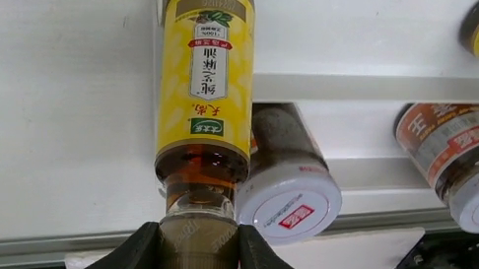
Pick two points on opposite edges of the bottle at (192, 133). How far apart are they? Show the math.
Physical size ≈ 3.6 cm
Edges: (158, 131), (249, 137)
Apparent size = sqrt((249 - 158)^2 + (137 - 131)^2) = 91 px
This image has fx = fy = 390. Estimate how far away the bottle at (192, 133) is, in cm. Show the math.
Distance = focal length * physical size / apparent size = 390 * 3.6 / 91 = 15.4 cm
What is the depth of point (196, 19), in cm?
16.4
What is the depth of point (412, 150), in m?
0.293
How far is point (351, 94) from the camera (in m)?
0.269
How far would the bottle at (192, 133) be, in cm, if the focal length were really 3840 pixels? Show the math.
Distance = focal length * physical size / apparent size = 3840 * 3.6 / 91 = 151.9 cm
